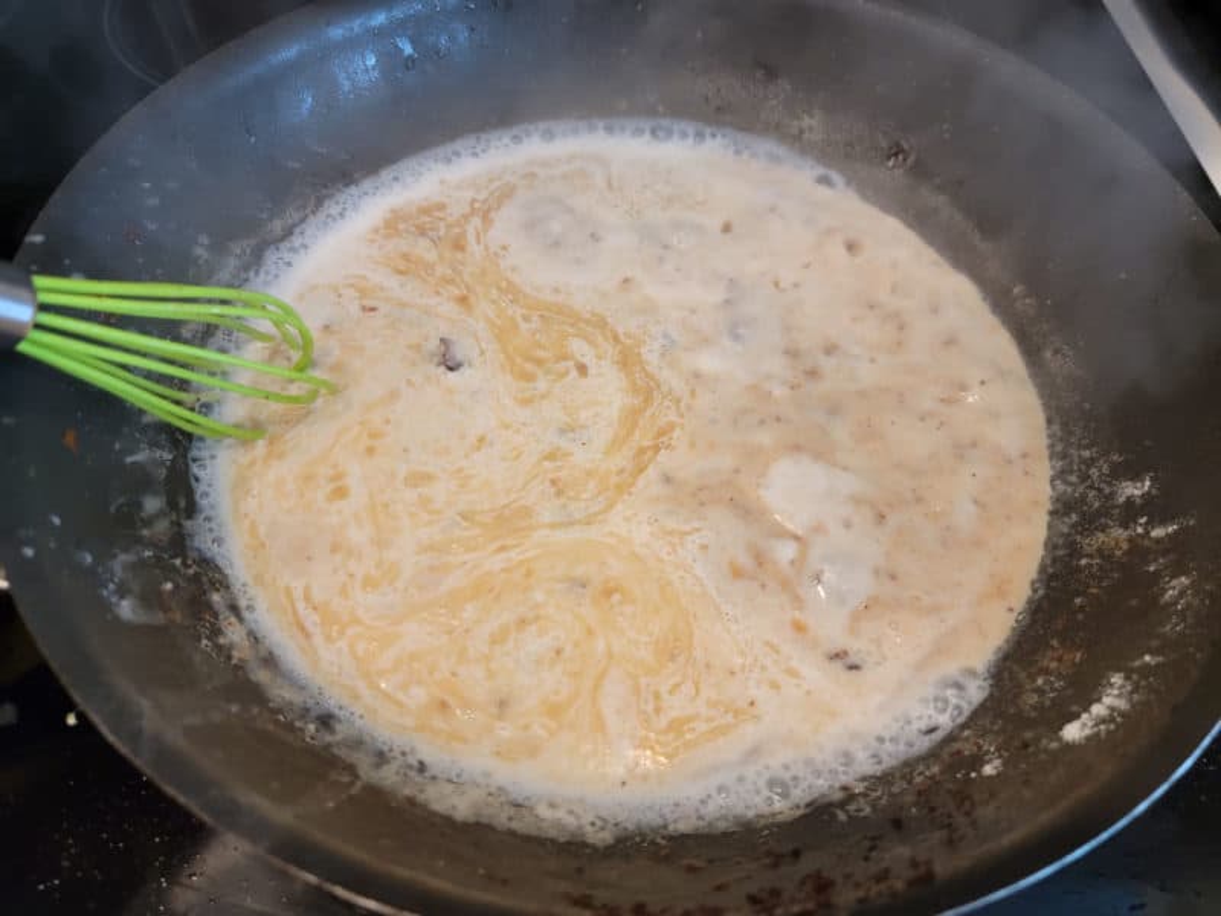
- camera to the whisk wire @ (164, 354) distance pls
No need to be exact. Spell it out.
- four hundred twenty-one millimetres
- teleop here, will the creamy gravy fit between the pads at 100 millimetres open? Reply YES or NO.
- NO
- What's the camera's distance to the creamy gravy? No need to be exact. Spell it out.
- four hundred fifty-seven millimetres
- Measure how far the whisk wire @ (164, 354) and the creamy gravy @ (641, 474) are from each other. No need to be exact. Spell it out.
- one hundred thirty-one millimetres
